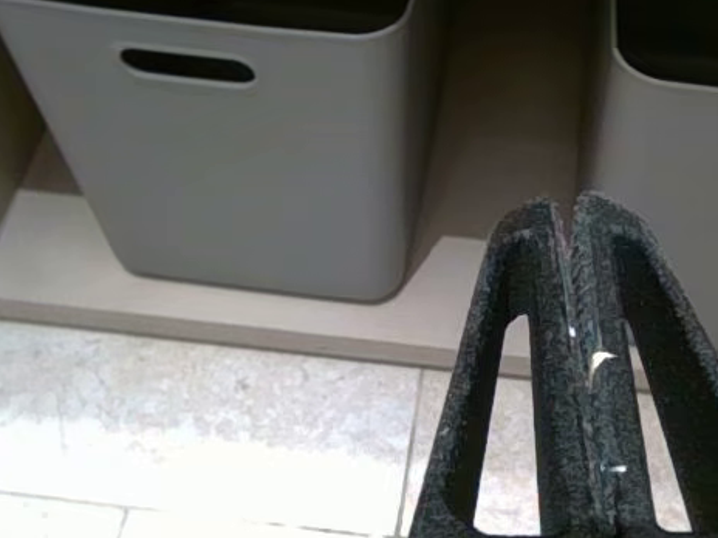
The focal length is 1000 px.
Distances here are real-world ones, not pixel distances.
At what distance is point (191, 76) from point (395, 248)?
20.4cm

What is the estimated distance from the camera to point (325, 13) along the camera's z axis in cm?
86.2

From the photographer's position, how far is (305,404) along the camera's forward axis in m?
0.813

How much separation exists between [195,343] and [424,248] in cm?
20.5

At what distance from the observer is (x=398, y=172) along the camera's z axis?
2.238ft

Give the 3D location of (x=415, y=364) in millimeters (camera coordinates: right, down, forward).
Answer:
(48, 78, 826)

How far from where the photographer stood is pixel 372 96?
1.974ft

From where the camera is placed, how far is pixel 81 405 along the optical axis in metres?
0.820

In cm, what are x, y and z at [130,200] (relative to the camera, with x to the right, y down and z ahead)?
(-16.0, -4.9, 74.1)

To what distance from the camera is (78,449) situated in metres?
0.798

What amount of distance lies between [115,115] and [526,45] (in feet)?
1.518

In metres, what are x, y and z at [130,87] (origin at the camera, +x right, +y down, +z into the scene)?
(-0.137, -0.111, 0.632)

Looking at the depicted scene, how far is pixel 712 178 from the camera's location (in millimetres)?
584

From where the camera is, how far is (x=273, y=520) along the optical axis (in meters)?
0.759

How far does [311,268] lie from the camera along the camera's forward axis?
777 mm

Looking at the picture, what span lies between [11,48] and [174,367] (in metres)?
0.303

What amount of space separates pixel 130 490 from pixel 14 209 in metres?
0.266
